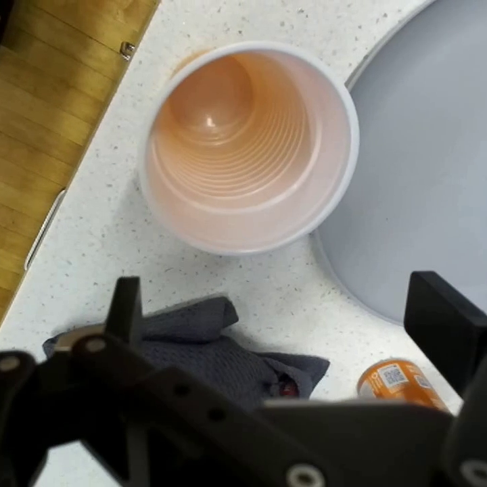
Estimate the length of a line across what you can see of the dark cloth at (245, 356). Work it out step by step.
True size ≈ 13.4 cm
Edge pixels: (153, 313), (314, 389)
Size in pixels = √((314 - 153)² + (389 - 313)²) = 178 px
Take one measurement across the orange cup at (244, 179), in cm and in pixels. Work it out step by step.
True size ≈ 9.2 cm
Edge pixels: (230, 255), (271, 41)
Size in pixels = √((271 - 230)² + (255 - 41)²) = 218 px
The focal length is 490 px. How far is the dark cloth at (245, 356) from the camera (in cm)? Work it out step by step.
Distance from the camera = focal length · true size / size in pixels = 490 · 13.4 / 178 = 36.9 cm
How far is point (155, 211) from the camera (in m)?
0.21
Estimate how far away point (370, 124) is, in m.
0.32
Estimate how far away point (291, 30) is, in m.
0.30
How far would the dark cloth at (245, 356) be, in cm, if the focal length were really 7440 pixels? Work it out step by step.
Distance from the camera = focal length · true size / size in pixels = 7440 · 13.4 / 178 = 560.1 cm
